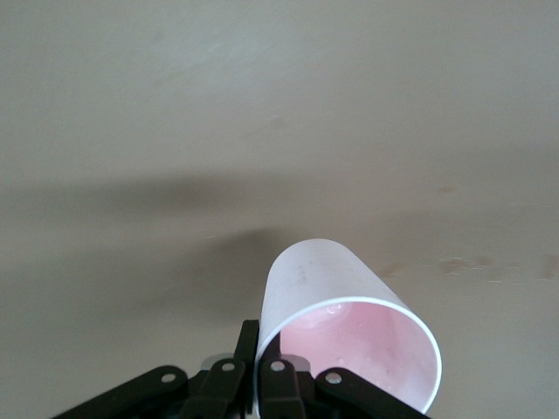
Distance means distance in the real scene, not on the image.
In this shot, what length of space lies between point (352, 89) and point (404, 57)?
5.4 centimetres

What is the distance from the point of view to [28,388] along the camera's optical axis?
294 mm

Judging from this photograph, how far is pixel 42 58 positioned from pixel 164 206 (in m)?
0.131

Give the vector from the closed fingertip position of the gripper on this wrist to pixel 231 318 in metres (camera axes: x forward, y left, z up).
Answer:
(0.154, 0.037, -0.037)

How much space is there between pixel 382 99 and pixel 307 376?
246 millimetres

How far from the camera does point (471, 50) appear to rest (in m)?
0.299

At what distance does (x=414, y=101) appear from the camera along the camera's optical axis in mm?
300

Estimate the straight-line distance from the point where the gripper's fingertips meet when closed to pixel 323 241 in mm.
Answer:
72

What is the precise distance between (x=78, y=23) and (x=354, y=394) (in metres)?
0.279

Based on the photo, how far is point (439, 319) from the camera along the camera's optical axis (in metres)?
0.377

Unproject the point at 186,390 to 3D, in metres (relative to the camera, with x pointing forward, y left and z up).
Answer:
(0.111, 0.032, -0.059)

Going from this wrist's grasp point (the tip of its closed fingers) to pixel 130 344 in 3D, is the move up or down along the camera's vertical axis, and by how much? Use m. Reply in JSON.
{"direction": "down", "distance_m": 0.056}

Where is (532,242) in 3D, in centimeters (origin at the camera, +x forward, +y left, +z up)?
(37.6, -28.1, -3.2)

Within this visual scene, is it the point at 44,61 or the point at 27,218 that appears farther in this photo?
the point at 27,218

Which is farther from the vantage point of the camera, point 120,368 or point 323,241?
point 120,368

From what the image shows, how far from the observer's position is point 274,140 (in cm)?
28.2

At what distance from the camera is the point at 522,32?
0.305m

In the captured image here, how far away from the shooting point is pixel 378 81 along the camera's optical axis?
0.946ft

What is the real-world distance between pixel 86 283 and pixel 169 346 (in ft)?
0.305

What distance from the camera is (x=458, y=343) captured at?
1.289 ft

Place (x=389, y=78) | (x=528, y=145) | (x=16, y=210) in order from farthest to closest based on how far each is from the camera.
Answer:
(x=528, y=145) → (x=389, y=78) → (x=16, y=210)

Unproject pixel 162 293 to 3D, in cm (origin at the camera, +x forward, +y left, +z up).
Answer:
(29.7, 10.5, -7.1)

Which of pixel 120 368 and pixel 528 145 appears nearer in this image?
pixel 120 368

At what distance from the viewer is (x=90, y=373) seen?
0.303 meters

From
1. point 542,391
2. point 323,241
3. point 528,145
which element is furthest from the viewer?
point 542,391

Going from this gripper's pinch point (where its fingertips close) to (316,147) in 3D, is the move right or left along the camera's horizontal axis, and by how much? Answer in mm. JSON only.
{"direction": "right", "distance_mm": 40}

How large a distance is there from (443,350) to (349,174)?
248 millimetres
